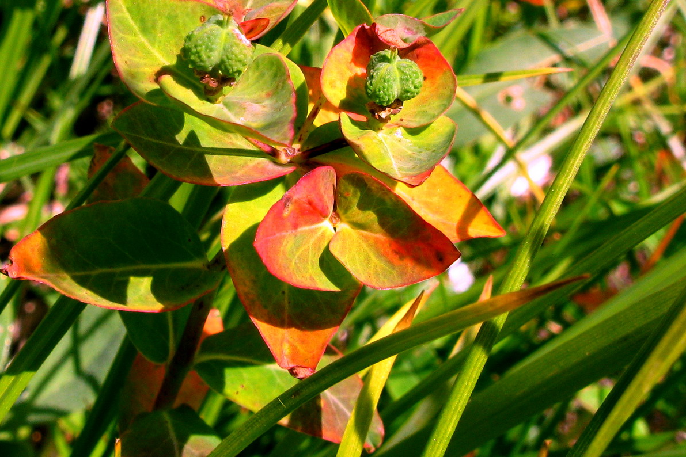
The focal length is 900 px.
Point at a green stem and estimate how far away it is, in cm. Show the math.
Pixel: (184, 352)
Edges: (159, 410), (211, 291)
Size in the image = √((211 − 159)² + (410 − 291)²) = 130 px
Real size ≈ 1.2 cm
Distance from the camera = focal length × real size / size in the image = 900 × 1.2 / 130 = 8.3 cm
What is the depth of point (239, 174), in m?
0.073
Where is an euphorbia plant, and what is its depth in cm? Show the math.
Pixel: (276, 159)
Edges: (14, 247), (450, 102)
Size in the image = √((450 − 14)² + (247 − 102)²) = 459 px
Real size ≈ 3.7 cm
Distance from the camera = focal length × real size / size in the image = 900 × 3.7 / 459 = 7.3 cm
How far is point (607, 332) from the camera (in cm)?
7.4
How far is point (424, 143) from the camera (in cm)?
7.5
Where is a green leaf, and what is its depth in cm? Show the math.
Pixel: (117, 255)
Edges: (12, 249), (218, 275)
Size in the image = √((218 − 12)² + (275 − 249)²) = 208 px
Real size ≈ 1.7 cm
Distance from the camera = focal length × real size / size in the image = 900 × 1.7 / 208 = 7.4 cm
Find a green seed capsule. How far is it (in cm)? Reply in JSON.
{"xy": [218, 48], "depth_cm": 6.7}
